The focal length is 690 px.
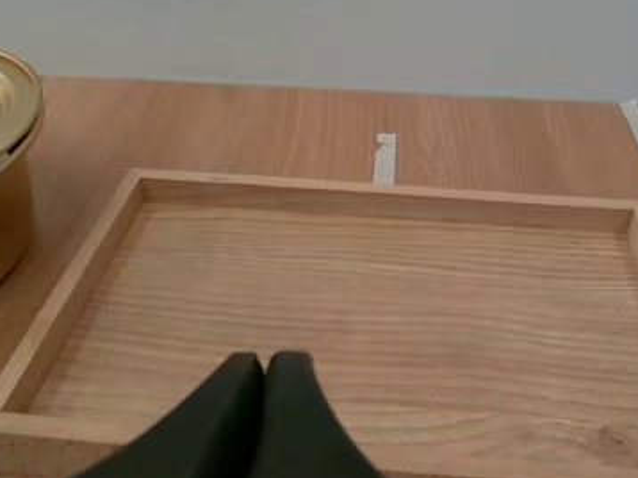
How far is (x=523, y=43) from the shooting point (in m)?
0.437

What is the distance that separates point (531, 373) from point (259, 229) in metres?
0.145

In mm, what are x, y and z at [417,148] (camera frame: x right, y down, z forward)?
(60, -54, 412)

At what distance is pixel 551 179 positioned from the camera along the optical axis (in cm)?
38.6

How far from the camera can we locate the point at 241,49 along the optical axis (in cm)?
46.5

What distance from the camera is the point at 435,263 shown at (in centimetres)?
31.9

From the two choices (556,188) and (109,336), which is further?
(556,188)

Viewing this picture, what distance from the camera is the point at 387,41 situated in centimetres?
44.8

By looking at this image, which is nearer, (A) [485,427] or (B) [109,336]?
(A) [485,427]

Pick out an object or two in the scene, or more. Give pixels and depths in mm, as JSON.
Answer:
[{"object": "shallow rectangular light-wood tray", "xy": [387, 350], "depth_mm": 279}]

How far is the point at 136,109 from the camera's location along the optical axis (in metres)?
0.454

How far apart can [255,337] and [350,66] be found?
0.242 m

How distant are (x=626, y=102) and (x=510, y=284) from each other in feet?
0.728

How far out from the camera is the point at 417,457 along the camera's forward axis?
0.224 m

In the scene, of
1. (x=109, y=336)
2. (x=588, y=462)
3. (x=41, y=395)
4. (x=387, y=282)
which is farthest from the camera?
(x=387, y=282)

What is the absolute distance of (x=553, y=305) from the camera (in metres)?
0.296

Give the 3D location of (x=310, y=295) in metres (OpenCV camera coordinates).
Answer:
(-0.003, 0.024, 0.304)

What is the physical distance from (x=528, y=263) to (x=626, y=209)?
0.186 ft
